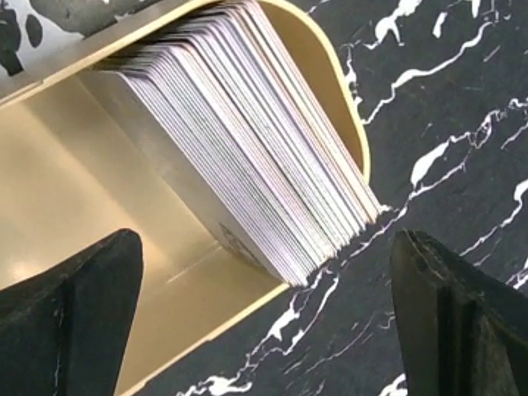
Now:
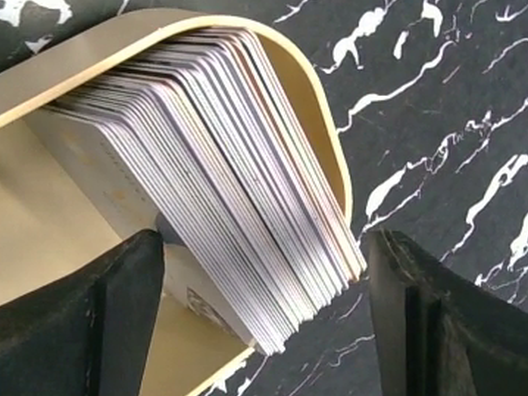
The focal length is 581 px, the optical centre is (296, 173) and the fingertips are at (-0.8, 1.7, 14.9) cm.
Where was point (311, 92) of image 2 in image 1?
[325, 57]
